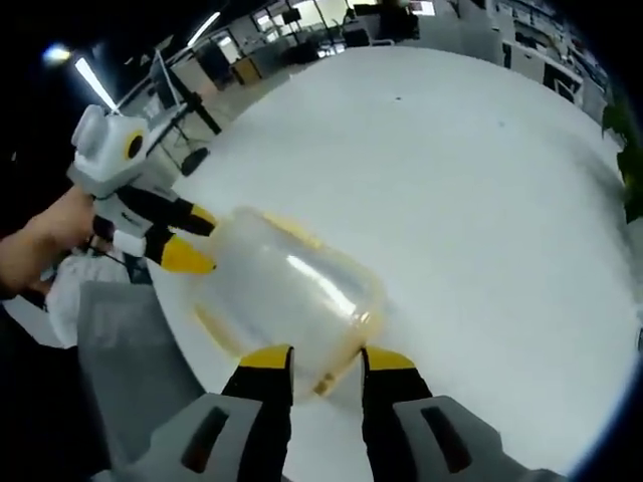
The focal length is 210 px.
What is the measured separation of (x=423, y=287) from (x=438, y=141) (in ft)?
0.748

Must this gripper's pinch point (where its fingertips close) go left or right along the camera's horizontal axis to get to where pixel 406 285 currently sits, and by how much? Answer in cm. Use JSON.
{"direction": "right", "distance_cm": 6.8}

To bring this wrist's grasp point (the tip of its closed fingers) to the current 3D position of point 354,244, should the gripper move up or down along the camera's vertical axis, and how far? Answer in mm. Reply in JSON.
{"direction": "up", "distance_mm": 58}

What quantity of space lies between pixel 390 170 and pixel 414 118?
0.475ft

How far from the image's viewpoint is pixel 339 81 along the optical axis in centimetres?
46.3

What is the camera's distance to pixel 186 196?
420 mm

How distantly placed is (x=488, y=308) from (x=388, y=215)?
0.152 m

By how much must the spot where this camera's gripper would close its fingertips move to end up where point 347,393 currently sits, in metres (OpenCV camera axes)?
(0.010, 0.084, 0.040)

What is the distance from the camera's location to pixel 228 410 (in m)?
0.046

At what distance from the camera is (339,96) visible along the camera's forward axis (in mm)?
409

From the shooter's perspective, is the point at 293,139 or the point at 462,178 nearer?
the point at 462,178

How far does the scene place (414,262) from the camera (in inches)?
7.97

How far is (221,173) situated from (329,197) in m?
0.277

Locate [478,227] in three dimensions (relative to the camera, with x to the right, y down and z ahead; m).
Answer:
(0.172, -0.022, 0.193)

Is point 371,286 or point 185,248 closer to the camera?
point 185,248

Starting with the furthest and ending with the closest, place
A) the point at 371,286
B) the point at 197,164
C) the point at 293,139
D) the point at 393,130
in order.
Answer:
the point at 197,164
the point at 293,139
the point at 393,130
the point at 371,286

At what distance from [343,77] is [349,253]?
558mm

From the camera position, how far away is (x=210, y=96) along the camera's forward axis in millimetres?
4245

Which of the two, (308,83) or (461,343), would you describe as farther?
(308,83)

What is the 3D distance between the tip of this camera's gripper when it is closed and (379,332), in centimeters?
7.4

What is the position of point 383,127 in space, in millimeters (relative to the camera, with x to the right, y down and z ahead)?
(98, -204, 309)

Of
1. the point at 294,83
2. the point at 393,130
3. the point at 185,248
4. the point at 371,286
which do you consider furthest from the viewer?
the point at 294,83

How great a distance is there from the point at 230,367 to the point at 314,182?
27.0 centimetres

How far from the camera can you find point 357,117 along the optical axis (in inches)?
13.47

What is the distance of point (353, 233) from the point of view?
23.8 cm

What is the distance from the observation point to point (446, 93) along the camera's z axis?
0.317m

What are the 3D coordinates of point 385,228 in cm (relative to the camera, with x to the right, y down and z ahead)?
(6.7, -2.1, 22.9)
